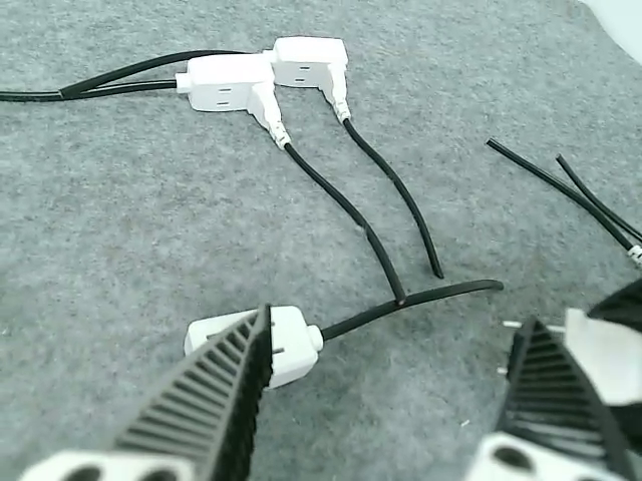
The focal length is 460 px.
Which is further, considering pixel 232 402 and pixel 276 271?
pixel 276 271

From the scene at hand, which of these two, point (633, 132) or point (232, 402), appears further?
point (633, 132)

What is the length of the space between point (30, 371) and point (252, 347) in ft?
0.35

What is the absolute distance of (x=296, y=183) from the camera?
22.8 cm

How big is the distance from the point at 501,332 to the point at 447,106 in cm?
13.8

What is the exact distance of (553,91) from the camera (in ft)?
1.03

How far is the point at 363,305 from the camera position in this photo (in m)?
0.21

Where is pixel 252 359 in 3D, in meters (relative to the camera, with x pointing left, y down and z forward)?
(0.013, 0.028, 0.104)

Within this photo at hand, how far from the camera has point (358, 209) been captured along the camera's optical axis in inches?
9.12

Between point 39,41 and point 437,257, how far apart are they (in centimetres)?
22.4

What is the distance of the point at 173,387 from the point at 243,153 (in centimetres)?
15.1

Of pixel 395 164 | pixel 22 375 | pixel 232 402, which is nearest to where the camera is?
pixel 232 402

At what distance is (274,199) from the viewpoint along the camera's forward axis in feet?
0.72

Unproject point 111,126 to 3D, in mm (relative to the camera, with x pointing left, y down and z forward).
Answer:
(91, -51, 210)

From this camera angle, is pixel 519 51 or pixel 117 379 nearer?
pixel 117 379

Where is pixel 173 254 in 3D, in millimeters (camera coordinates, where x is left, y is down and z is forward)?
(59, 7, 195)

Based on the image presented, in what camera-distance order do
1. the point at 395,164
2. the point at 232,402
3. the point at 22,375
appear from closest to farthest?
the point at 232,402 → the point at 22,375 → the point at 395,164

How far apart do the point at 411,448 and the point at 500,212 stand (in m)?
0.14

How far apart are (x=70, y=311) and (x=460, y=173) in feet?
0.68

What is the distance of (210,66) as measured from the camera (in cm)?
22.1

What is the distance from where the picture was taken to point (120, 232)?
19.2 cm

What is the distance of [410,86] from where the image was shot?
0.28 meters

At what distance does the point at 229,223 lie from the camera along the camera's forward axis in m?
0.21
